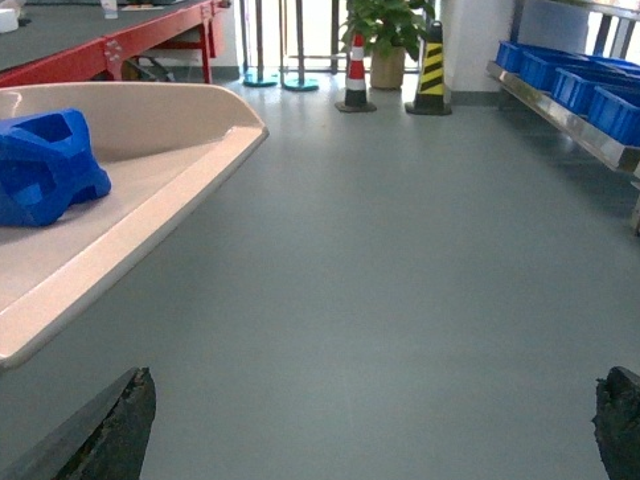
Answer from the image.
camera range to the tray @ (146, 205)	23.9 cm
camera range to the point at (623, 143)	229.9 cm
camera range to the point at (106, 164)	32.5 cm
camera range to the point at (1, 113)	31.7 cm
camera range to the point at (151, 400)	9.7 cm
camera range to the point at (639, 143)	227.5 cm
